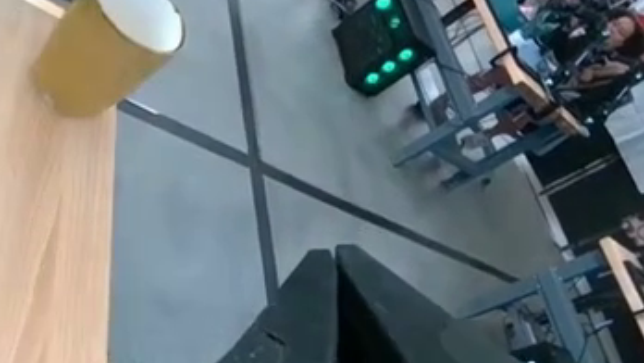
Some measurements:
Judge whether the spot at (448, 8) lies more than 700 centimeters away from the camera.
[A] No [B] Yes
[A]
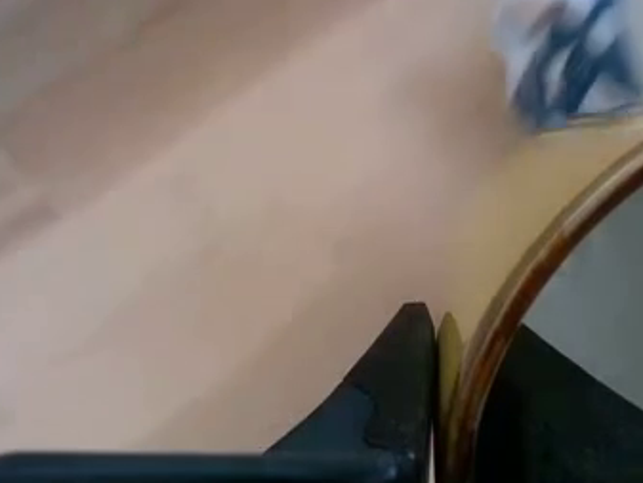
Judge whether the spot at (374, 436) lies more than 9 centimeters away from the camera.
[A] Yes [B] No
[B]
